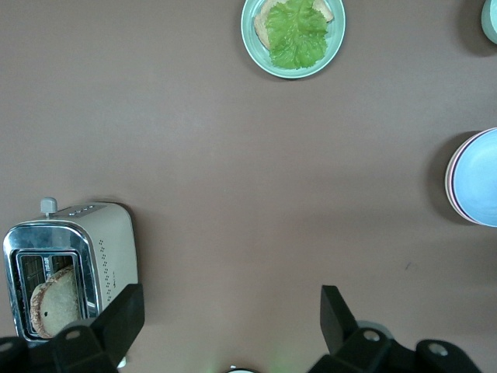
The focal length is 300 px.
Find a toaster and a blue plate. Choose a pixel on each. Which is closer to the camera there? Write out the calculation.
Toaster: pixel (88, 237), depth ≈ 49.4 cm
Blue plate: pixel (475, 170), depth ≈ 60.1 cm
Compare the depths: 49.4 < 60.1
Closer: toaster
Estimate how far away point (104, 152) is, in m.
0.64
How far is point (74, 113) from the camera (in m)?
0.62
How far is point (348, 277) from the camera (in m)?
0.67
